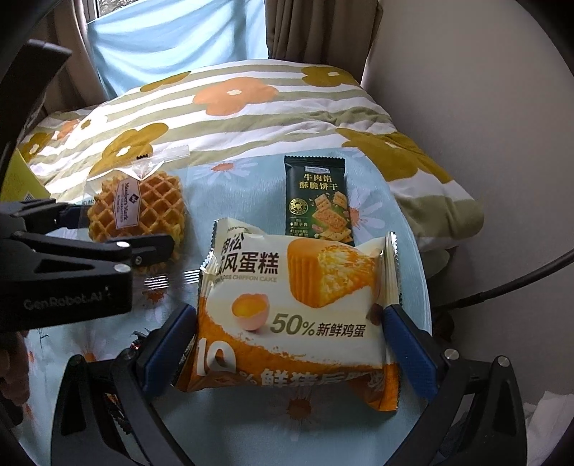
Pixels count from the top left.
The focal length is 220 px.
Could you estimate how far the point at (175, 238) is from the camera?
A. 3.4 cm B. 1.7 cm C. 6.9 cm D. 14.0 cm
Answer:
D
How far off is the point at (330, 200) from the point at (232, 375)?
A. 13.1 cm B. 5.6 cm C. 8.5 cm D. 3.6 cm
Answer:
A
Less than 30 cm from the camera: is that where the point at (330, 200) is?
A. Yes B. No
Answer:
A
